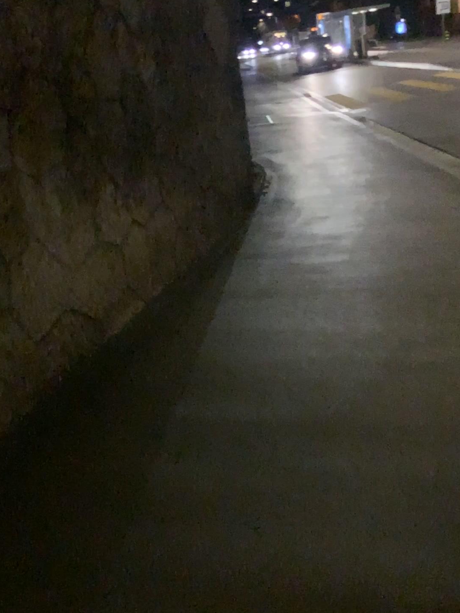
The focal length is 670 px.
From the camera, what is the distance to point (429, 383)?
117 inches

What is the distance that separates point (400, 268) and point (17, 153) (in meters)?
2.48

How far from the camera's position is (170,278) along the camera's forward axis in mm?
4674

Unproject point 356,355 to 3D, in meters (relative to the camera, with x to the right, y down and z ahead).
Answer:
(0.62, 0.24, 3.30)

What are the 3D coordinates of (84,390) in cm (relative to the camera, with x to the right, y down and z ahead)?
(-70, 41, 327)

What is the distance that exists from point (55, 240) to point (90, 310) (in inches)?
19.3

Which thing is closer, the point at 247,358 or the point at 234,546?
the point at 234,546

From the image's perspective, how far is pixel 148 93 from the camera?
14.5 ft

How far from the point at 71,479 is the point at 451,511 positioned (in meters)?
1.38

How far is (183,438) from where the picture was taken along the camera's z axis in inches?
108

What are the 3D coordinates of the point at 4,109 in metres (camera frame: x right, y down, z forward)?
(-0.98, -0.86, 3.01)

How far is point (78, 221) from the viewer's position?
3575 mm

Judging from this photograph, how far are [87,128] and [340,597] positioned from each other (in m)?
2.77

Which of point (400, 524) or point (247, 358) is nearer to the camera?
point (400, 524)

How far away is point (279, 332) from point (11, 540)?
6.02 feet

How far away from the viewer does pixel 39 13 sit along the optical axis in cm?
328

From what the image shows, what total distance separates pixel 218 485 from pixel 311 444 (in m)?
0.42

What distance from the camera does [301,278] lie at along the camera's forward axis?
4.41 metres

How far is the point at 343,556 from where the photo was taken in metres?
2.01

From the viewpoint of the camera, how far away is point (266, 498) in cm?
232
